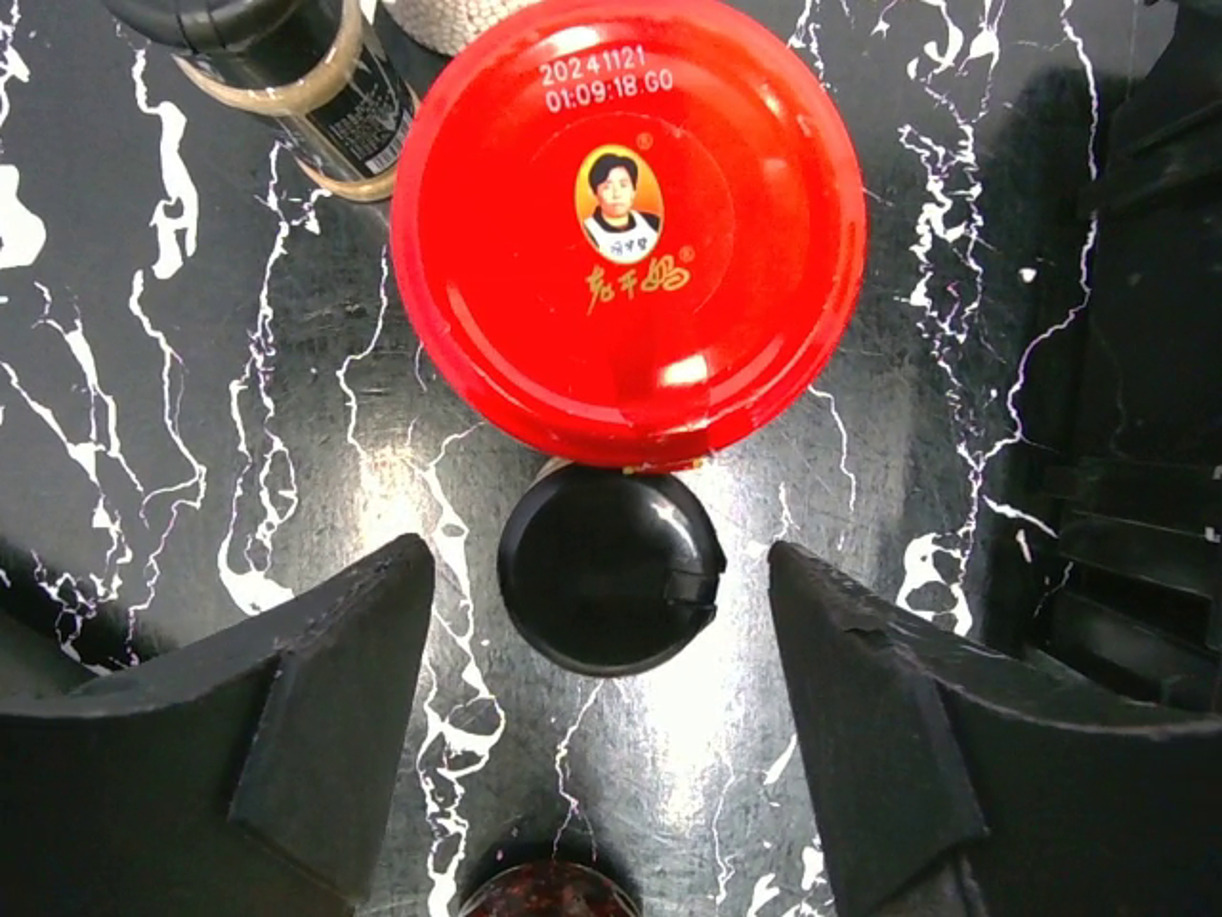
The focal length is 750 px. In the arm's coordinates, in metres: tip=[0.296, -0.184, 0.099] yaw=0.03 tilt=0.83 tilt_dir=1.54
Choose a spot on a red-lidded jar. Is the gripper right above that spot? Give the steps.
Red-lidded jar: at (631, 211)
Going straight down, the gripper lands at: (604, 562)
Error right in the image ≈ 0.001 m
Error up in the image ≈ 0.055 m
Image right, in the arm's axes = (cos(yaw), sin(yaw)) = (cos(0.03), sin(0.03)) = (1.000, 0.030)
Image up, in the arm's axes = (-sin(yaw), cos(yaw)) = (-0.030, 1.000)
Move = error right × image right + error up × image up = 0.001 × (1.000, 0.030) + 0.055 × (-0.030, 1.000) = (-0.001, 0.055) m
New position = tip + move = (0.296, -0.184) + (-0.001, 0.055) = (0.295, -0.129) m
Length of the move = √((-0.001)² + 0.055²) = 0.055 m
Lined up (within 0.02 m)? 0.055 ≥ 0.02, so no
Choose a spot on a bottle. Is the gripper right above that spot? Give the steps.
Bottle: at (302, 65)
Going straight down, the gripper lands at: (604, 562)
Error right in the image ≈ -0.061 m
Error up in the image ≈ 0.098 m
Image right, in the arm's axes = (cos(yaw), sin(yaw)) = (cos(0.03), sin(0.03)) = (1.000, 0.030)
Image up, in the arm's axes = (-sin(yaw), cos(yaw)) = (-0.030, 1.000)
Move = error right × image right + error up × image up = -0.061 × (1.000, 0.030) + 0.098 × (-0.030, 1.000) = (-0.064, 0.096) m
New position = tip + move = (0.296, -0.184) + (-0.064, 0.096) = (0.232, -0.088) m
Length of the move = √((-0.064)² + 0.096²) = 0.115 m
Lined up (within 0.02 m)? 0.115 ≥ 0.02, so no
